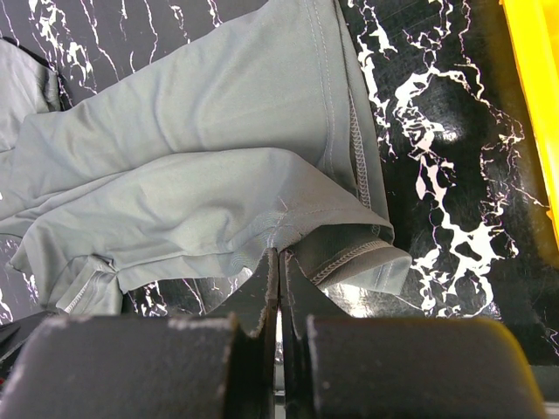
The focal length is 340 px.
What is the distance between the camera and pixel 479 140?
21.8 centimetres

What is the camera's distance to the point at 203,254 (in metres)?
0.326

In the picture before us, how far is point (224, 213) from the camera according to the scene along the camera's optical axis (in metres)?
0.291

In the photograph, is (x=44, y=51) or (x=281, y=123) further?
(x=44, y=51)

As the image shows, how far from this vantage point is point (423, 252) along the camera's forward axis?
0.251 meters

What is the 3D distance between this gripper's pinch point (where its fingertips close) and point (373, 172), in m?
0.131

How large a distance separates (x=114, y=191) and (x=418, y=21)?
1.008ft

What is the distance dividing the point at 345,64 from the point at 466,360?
24.9cm

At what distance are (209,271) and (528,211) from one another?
0.266m

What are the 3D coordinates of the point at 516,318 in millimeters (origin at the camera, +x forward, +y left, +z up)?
(232, -160, -72)

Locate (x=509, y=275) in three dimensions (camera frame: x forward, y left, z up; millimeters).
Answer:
(228, -153, -42)

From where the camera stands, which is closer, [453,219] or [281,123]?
[453,219]

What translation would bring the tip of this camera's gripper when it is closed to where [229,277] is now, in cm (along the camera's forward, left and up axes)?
(19.7, 5.3, -4.5)

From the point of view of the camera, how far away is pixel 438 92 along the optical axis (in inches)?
8.79

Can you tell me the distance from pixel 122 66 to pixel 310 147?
0.738 ft

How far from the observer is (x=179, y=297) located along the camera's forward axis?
1.272 ft

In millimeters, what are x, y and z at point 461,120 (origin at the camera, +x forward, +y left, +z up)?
(220, -116, 61)

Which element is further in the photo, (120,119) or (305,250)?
(120,119)

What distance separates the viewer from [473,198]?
22.8 centimetres

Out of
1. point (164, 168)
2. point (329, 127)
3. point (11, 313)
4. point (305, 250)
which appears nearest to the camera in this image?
point (305, 250)

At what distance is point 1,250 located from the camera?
569 mm

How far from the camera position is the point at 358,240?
0.224 metres

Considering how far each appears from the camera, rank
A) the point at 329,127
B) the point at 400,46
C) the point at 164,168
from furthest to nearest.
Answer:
1. the point at 164,168
2. the point at 329,127
3. the point at 400,46

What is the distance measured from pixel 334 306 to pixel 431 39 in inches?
8.10

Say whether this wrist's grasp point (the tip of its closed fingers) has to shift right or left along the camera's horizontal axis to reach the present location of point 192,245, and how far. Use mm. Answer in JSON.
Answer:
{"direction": "left", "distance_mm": 82}

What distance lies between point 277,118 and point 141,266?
0.234m

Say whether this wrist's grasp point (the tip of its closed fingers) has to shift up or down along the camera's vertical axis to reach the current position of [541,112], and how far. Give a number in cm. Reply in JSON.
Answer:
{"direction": "up", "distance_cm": 6.7}
